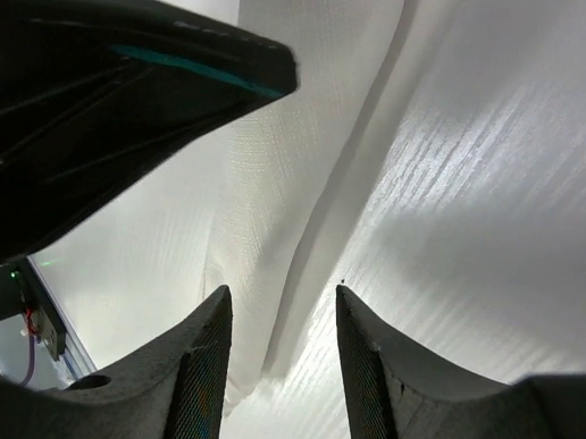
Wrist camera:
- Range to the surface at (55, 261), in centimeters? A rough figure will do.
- ~45 centimeters.
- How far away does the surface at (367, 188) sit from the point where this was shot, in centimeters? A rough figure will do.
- ~16 centimeters.
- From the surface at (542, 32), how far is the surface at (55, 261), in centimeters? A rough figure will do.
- ~47 centimeters.
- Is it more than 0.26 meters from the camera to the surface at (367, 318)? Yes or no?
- No.
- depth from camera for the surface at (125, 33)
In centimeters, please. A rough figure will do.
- ~8 centimeters.
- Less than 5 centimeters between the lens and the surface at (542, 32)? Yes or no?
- No.
